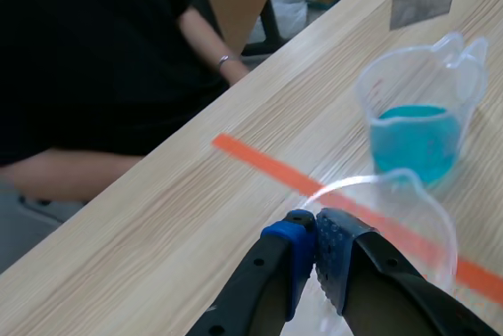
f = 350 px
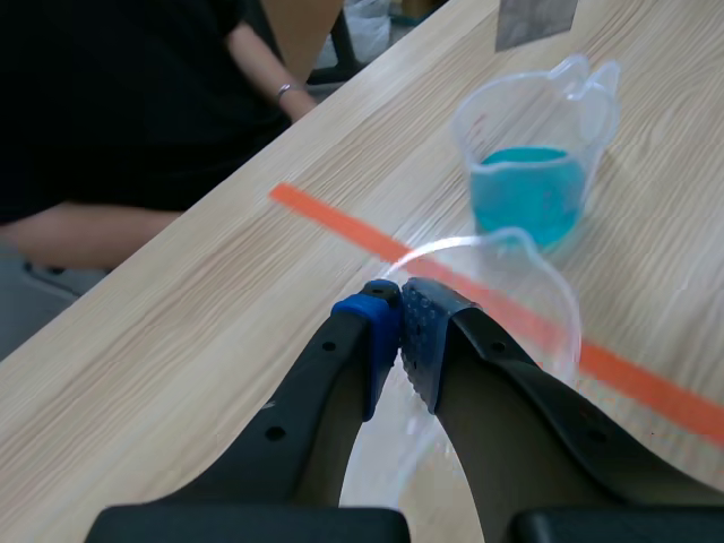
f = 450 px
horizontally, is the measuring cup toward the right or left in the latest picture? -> right
